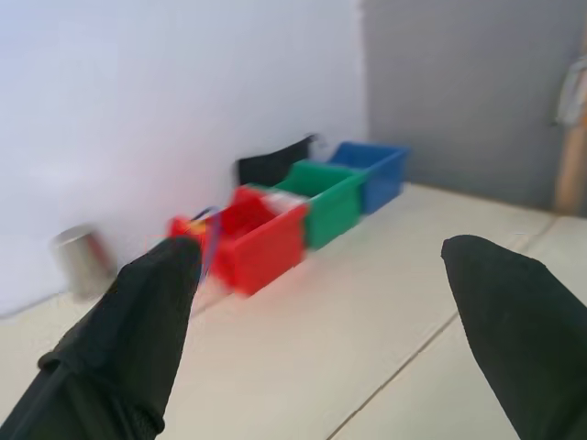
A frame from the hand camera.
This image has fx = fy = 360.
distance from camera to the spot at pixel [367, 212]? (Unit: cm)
66.8 cm.
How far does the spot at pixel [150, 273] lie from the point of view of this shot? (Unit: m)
0.072 m.
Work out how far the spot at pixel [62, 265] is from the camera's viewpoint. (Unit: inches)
20.6 in.
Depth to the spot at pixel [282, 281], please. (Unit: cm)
52.7 cm.
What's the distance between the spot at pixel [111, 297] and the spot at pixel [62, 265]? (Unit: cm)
55.1 cm.
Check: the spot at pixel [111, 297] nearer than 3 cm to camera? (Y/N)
N.
